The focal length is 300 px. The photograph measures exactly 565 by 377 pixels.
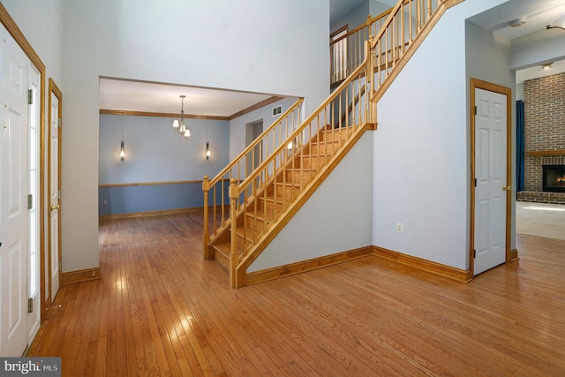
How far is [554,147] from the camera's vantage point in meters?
8.88

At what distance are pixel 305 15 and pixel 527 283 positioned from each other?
191 inches

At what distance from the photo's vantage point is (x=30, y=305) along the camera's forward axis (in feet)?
7.06

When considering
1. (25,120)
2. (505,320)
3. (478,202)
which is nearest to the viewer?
(25,120)

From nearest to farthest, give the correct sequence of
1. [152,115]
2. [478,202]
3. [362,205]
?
[478,202]
[362,205]
[152,115]

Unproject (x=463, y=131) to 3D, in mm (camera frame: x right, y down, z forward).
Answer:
(1989, -623, 3254)

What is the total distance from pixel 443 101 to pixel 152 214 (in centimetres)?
728

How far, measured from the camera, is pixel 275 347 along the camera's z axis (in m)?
2.11

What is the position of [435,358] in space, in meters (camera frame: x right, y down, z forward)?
(1.01, 1.13, 1.95)

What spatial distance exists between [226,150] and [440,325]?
297 inches

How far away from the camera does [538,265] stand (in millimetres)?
3725

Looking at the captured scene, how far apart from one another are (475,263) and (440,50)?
248 centimetres

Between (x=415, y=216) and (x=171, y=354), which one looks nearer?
(x=171, y=354)

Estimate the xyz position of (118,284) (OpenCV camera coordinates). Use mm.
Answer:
(-1832, 1076, 3303)

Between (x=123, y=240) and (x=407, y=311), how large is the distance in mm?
4812

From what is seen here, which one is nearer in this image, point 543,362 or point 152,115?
point 543,362

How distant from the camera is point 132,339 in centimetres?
221

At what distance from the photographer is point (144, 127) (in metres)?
7.83

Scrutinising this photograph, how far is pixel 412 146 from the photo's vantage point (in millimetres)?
3746

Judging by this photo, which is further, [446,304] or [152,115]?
[152,115]

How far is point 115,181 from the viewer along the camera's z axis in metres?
7.60

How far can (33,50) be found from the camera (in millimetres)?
2145

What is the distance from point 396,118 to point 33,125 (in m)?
3.84
